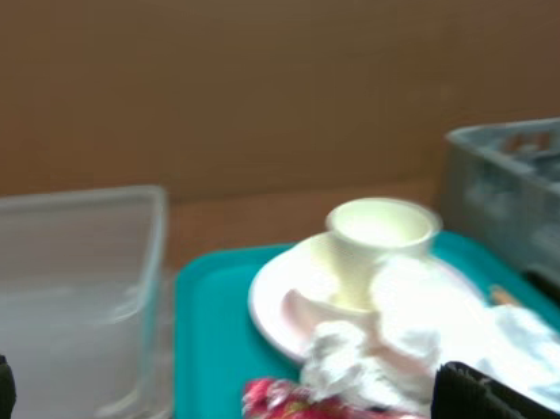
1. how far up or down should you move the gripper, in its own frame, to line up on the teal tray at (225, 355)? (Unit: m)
down by 0.175 meters
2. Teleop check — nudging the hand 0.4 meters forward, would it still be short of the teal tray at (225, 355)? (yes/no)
no
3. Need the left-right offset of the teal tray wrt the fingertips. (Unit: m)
right by 0.001 meters
